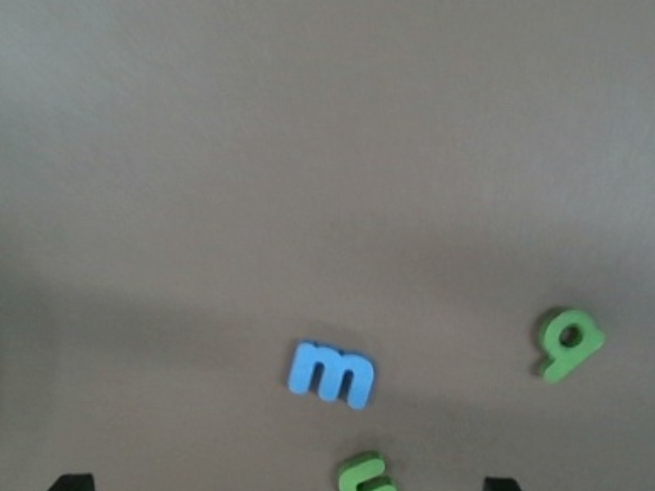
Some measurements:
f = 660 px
depth reading for the spot at (x=26, y=90):
0.284 m
camera depth of the spot at (x=574, y=110):
0.284 m
the spot at (x=581, y=437) distance to camera:
0.304 m
the spot at (x=159, y=321) camera distance:
0.296 m
the spot at (x=176, y=135) camera range:
0.286 m
the spot at (x=26, y=90) to the spot at (x=581, y=437) straight line:
0.296 m
the spot at (x=176, y=135) → the spot at (x=159, y=321) length:
0.083 m
